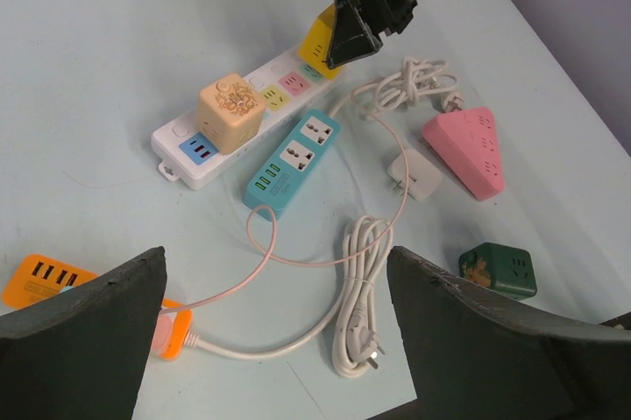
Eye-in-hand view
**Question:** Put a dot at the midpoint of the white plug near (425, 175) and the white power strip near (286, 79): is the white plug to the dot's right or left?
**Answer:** right

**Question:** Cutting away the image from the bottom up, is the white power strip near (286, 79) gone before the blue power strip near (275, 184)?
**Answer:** no

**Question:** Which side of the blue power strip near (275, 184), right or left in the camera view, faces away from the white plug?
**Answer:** left

